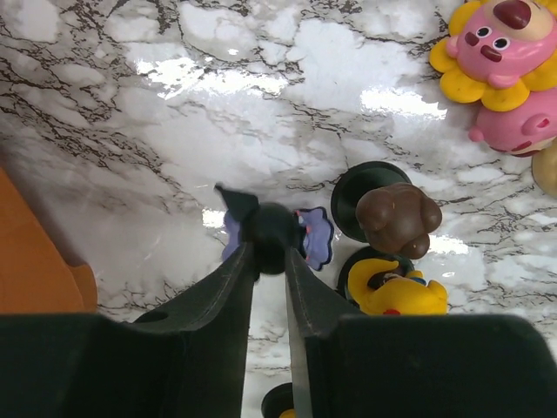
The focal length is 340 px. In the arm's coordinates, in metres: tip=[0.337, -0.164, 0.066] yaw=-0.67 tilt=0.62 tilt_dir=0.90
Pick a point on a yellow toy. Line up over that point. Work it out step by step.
Yellow toy: pixel (399, 295)
Going straight down, the gripper lands at: (266, 250)
Error right in the picture ≈ 0.057 m
Error up in the picture ≈ -0.016 m
Picture right, in the arm's axes = (cos(yaw), sin(yaw)) = (cos(-0.67), sin(-0.67)) = (0.784, -0.621)
Picture up, in the arm's axes = (-sin(yaw), cos(yaw)) = (0.621, 0.784)
Move = error right · picture right + error up · picture up = 0.057 · (0.784, -0.621) + (-0.016) · (0.621, 0.784) = (0.035, -0.048) m
New position = tip + move = (0.337, -0.164) + (0.035, -0.048) = (0.372, -0.212) m
Distance to move = √(0.035² + (-0.048)²) = 0.059 m
Lined up already (within 0.02 m)? 0.059 ≥ 0.02, so no
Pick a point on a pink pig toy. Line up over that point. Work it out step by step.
Pink pig toy: pixel (523, 131)
Going straight down, the gripper lands at: (266, 250)
Error right in the picture ≈ 0.113 m
Error up in the picture ≈ 0.052 m
Picture right, in the arm's axes = (cos(yaw), sin(yaw)) = (cos(-0.67), sin(-0.67)) = (0.784, -0.621)
Picture up, in the arm's axes = (-sin(yaw), cos(yaw)) = (0.621, 0.784)
Move = error right · picture right + error up · picture up = 0.113 · (0.784, -0.621) + 0.052 · (0.621, 0.784) = (0.121, -0.029) m
New position = tip + move = (0.337, -0.164) + (0.121, -0.029) = (0.458, -0.193) m
Distance to move = √(0.121² + (-0.029)²) = 0.124 m
Lined up already (within 0.02 m)? 0.124 ≥ 0.02, so no
